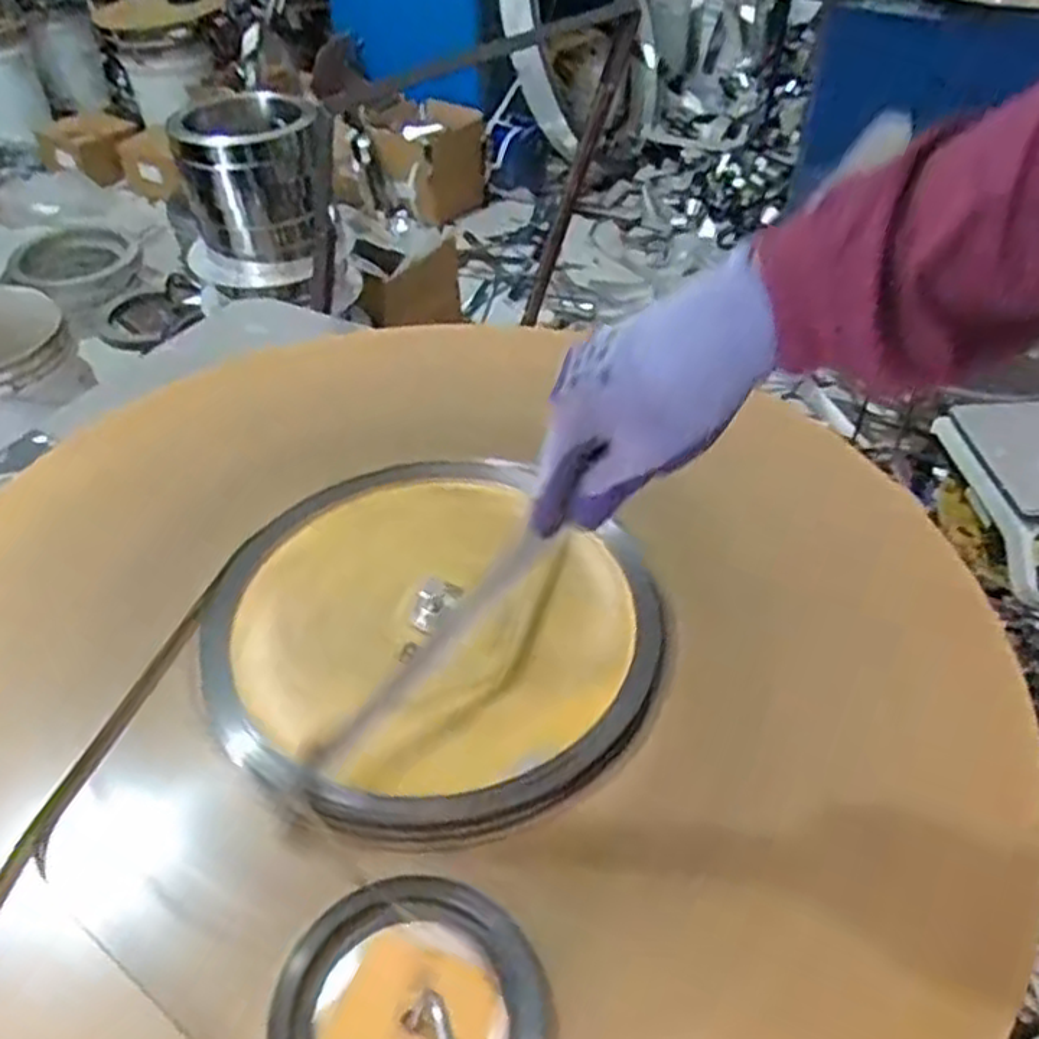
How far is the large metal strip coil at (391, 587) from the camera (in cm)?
63.6
